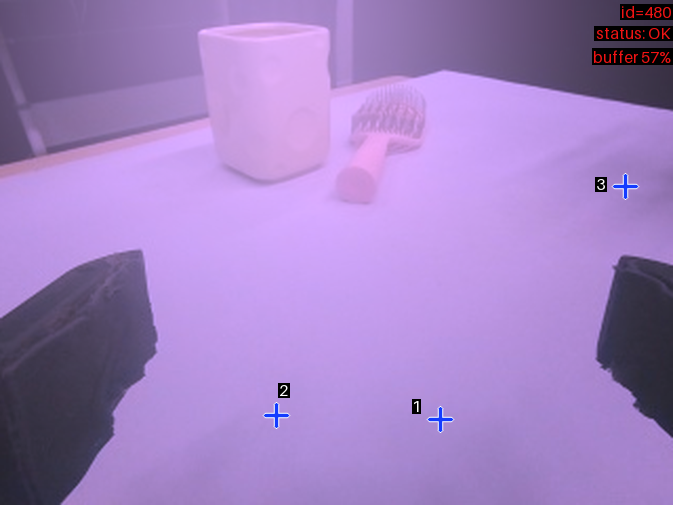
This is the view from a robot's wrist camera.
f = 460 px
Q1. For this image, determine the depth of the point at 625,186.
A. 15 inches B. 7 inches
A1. A

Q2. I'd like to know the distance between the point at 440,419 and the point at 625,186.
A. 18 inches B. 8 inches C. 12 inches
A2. C

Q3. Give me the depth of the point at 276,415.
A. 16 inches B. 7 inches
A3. B

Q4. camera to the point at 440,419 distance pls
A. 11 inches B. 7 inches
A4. B

